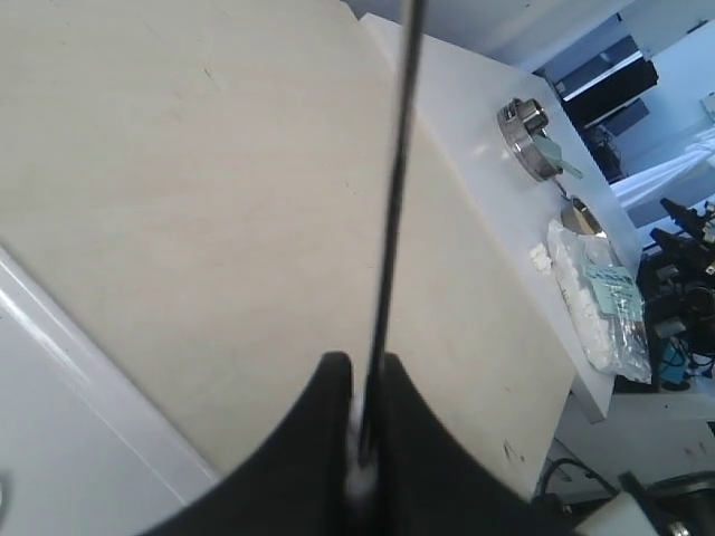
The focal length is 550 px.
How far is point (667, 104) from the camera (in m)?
5.050
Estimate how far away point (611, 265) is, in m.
1.077
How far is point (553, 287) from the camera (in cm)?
95.7
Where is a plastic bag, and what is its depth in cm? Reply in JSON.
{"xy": [601, 295], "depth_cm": 95.5}
